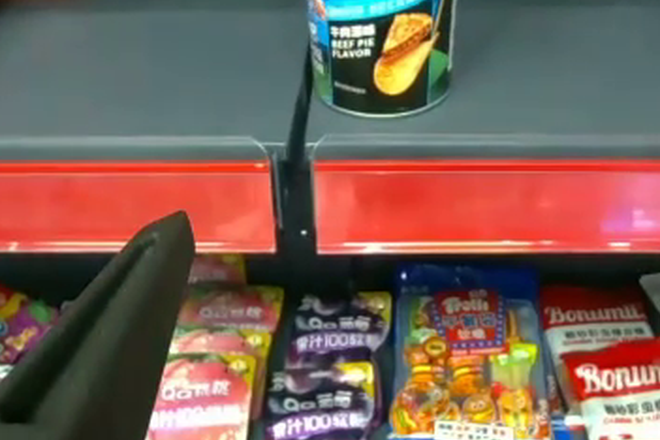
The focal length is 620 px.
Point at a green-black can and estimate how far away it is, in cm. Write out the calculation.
Position in the image: (380, 10)
Edges: (307, 16), (454, 16)
Size in the image = 454 − 307 = 147 px
True size ≈ 6.2 cm
Depth = focal length × true size ÷ size in the image = 620 × 6.2 ÷ 147 = 26.1 cm
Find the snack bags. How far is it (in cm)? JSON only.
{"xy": [474, 367], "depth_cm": 63.6}
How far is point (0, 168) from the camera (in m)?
0.272
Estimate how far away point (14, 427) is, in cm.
7.8
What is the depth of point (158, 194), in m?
0.272
